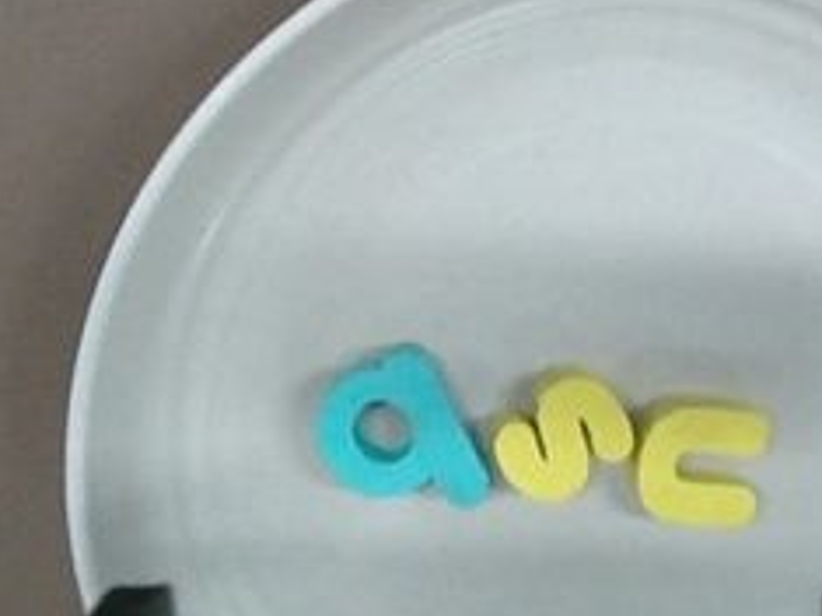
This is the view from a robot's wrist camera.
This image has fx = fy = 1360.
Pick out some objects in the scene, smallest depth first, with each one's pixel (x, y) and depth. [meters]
- blue letter: [442, 449]; 0.247 m
- yellow letter: [547, 456]; 0.253 m
- yellow letter: [673, 432]; 0.257 m

